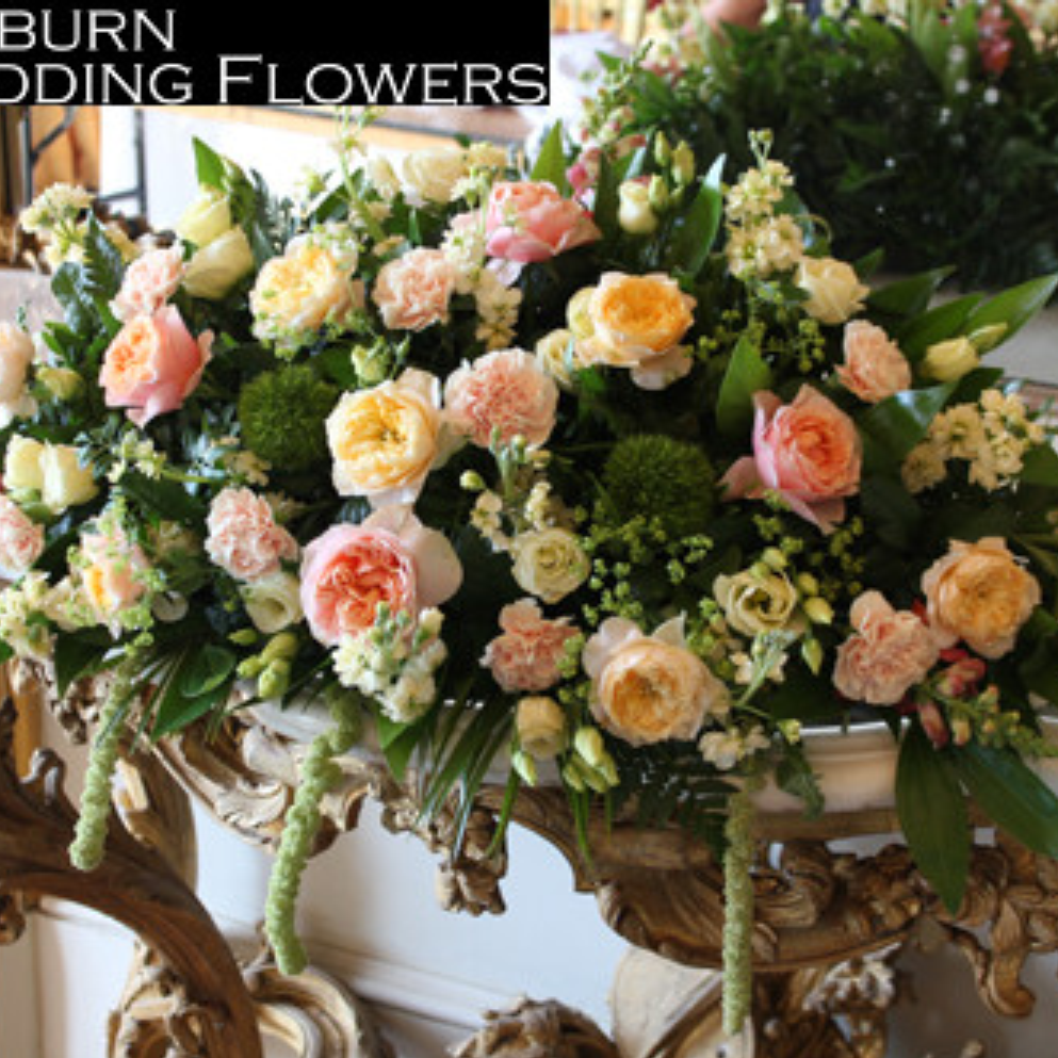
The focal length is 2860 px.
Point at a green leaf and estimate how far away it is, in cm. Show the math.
Position in the image: (934, 816)
Edge pixels: (912, 723), (957, 909)
Apparent size = √((957 - 912)² + (909 - 723)²) = 191 px
Actual size ≈ 10.4 cm
Depth = focal length · actual size / apparent size = 2860 · 10.4 / 191 = 155.7 cm
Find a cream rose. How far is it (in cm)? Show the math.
Position in the image: (650, 682)
Edge pixels: (586, 644), (723, 711)
Apparent size = √((723 - 586)² + (711 - 644)²) = 153 px
Actual size ≈ 8.1 cm
Depth = focal length · actual size / apparent size = 2860 · 8.1 / 153 = 151.4 cm
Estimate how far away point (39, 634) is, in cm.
161.8
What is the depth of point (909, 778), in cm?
155.8
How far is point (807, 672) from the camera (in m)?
1.58
